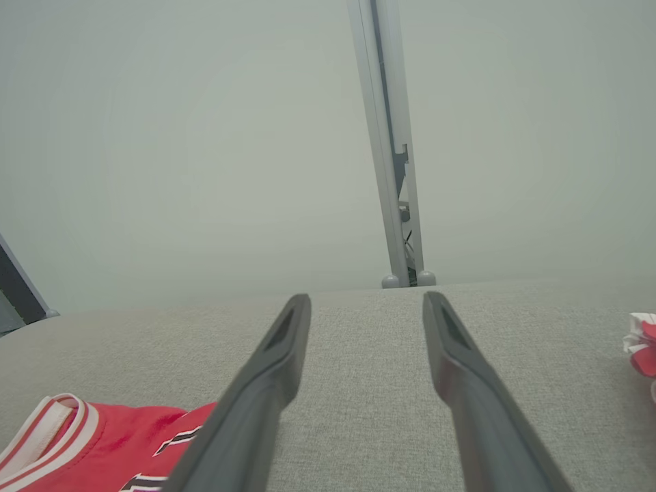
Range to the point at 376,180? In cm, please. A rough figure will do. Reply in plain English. In this image, the depth of the point at 376,180 is roughly 66 centimeters.
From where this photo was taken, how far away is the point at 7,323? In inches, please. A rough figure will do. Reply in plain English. The point at 7,323 sits 53 inches from the camera.
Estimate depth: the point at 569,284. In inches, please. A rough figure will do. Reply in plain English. The z-distance from the camera to the point at 569,284 is 13 inches.
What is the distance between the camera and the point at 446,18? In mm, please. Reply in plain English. The point at 446,18 lies at roughly 536 millimeters from the camera.
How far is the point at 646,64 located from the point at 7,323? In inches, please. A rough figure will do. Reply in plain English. A string stretched from the point at 646,64 to the point at 7,323 would measure 79 inches.
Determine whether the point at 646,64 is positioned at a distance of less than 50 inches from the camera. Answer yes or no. yes
